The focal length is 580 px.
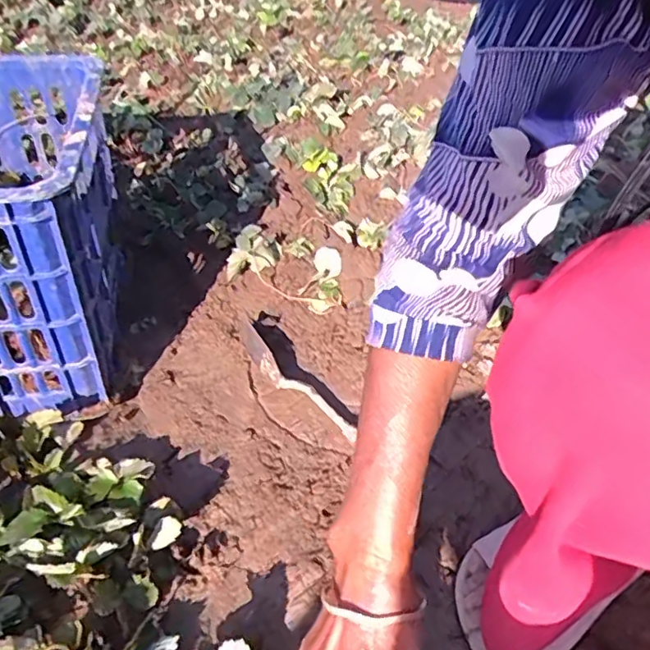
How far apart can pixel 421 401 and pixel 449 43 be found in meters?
1.225

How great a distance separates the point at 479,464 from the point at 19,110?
26.39 inches

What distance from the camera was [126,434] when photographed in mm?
614

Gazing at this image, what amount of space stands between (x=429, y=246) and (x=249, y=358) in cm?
38.1

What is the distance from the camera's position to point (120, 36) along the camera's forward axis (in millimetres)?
1314

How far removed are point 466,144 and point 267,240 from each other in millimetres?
535

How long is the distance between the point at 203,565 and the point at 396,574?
225mm

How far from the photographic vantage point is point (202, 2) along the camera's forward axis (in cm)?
157.3

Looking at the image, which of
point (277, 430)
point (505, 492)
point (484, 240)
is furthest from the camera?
point (277, 430)

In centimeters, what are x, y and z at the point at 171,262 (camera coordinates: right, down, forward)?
(-21.2, -8.7, 80.4)

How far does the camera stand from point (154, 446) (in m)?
0.605

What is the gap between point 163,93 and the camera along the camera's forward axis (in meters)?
1.101

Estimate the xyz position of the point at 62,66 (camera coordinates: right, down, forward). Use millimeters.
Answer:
(-300, -297, 668)

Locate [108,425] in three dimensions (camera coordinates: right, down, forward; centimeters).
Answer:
(-23.1, 10.7, 62.3)

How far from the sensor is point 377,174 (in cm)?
90.7

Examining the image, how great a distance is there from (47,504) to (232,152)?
641 mm

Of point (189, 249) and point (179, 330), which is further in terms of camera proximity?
point (189, 249)

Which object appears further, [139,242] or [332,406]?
[139,242]

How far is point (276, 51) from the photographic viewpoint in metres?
1.309

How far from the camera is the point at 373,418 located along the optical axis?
37.5cm

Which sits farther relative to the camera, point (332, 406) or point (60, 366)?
point (332, 406)

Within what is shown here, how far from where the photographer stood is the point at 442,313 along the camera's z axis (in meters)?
0.362

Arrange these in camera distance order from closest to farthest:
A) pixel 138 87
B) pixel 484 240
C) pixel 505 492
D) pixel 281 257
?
pixel 484 240 < pixel 505 492 < pixel 281 257 < pixel 138 87
